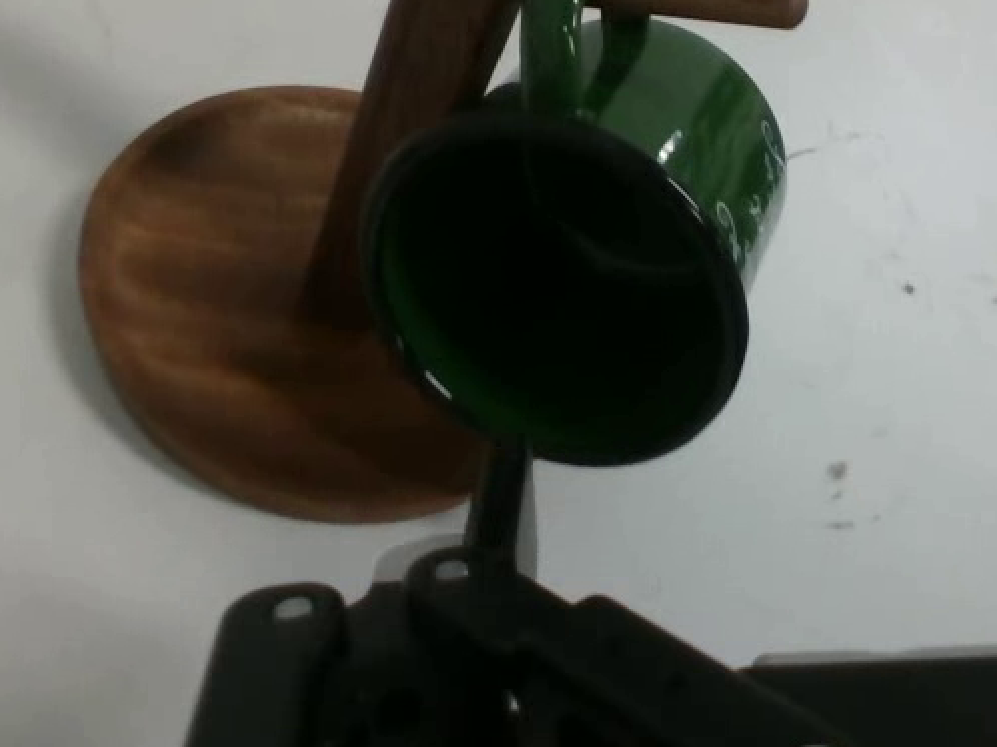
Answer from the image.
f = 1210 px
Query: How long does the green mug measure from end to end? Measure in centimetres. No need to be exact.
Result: 11 centimeters
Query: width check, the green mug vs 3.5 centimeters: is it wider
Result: yes
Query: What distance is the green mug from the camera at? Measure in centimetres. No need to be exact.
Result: 33 centimeters
